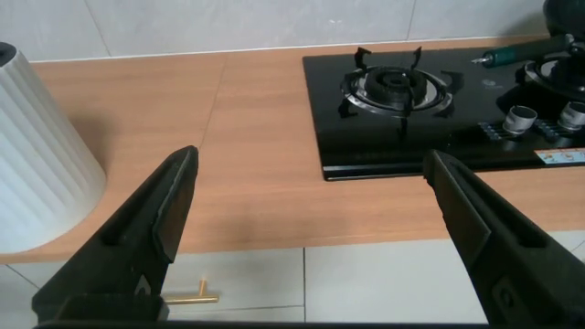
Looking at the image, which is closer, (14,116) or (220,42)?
(14,116)

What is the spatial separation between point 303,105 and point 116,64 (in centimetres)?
48.7

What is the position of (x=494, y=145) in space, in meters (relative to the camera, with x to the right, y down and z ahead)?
(0.310, -0.028, 0.452)

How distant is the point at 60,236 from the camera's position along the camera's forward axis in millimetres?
381

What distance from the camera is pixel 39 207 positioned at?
362 mm

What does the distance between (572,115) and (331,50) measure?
48.4 centimetres

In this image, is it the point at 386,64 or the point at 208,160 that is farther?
the point at 386,64

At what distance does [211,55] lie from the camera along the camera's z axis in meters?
0.72

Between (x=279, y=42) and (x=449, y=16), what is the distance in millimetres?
439

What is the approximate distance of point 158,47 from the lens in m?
0.79

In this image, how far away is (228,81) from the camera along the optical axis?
62.9 centimetres

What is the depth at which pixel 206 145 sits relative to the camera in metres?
0.49

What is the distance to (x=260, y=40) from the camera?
2.603 ft

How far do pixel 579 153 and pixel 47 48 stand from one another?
1159 mm

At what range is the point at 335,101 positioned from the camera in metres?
0.55

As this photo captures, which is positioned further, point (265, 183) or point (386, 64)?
point (386, 64)

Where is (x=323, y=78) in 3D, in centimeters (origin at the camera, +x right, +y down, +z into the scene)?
(6.6, -17.7, 61.6)

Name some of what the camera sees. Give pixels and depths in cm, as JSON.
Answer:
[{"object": "burner", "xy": [396, 84], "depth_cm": 55.7}]
